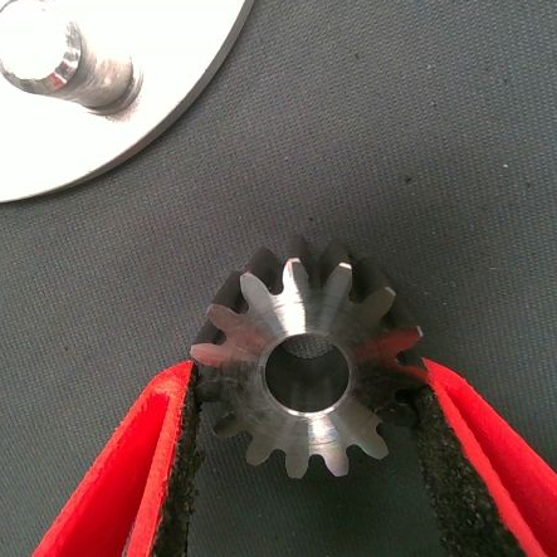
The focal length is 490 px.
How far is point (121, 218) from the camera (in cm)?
10.8
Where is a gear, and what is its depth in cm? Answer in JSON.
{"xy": [302, 348], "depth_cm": 9.9}
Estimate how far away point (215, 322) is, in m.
0.085
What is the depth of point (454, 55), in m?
0.097
